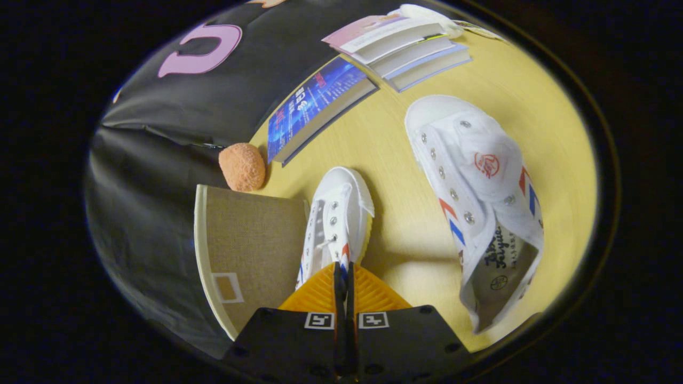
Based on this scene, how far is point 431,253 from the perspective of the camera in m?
0.146

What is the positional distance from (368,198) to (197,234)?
183mm

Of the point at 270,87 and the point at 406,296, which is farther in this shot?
the point at 270,87

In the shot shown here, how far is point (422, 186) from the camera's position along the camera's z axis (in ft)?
0.550

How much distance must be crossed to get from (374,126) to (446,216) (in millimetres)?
172

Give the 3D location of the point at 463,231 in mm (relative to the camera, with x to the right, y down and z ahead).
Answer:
(77, 25, 94)

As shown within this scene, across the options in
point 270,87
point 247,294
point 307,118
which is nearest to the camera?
point 247,294

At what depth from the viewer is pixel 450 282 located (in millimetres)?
123

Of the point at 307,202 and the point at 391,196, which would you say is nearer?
the point at 391,196

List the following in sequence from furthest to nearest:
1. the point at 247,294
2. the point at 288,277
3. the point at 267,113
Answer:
the point at 267,113, the point at 288,277, the point at 247,294

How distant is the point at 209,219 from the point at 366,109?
27.0cm

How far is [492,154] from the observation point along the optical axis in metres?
0.081

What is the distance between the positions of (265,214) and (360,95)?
249 mm

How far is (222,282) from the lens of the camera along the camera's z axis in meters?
0.125

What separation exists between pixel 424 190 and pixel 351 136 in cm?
14.4

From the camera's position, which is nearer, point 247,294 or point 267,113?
point 247,294

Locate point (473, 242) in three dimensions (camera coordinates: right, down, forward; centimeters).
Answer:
(8.0, 3.2, 8.6)

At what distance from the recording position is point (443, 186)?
0.372 ft

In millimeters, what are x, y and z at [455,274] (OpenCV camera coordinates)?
(101, 80, 124)

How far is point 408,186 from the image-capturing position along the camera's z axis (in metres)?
0.178

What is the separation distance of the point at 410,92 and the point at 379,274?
27.1cm

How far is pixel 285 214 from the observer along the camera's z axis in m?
0.233

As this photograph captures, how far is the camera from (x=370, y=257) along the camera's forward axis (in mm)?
188
